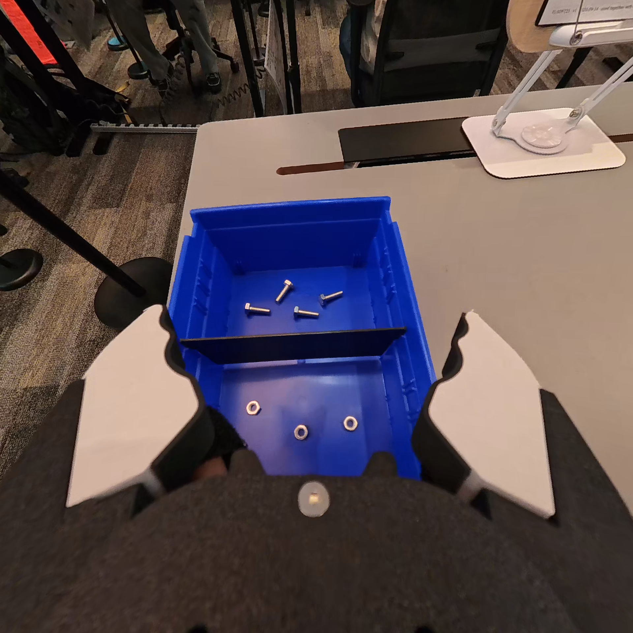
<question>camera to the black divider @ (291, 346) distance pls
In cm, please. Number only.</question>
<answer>25.3</answer>
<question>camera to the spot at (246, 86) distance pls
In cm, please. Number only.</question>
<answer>195.3</answer>
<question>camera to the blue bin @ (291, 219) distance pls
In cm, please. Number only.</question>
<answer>29.5</answer>
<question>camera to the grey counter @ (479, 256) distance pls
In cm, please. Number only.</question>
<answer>36.3</answer>
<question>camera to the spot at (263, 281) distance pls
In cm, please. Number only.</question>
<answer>35.7</answer>
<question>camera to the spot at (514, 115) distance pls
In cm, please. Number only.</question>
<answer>48.8</answer>
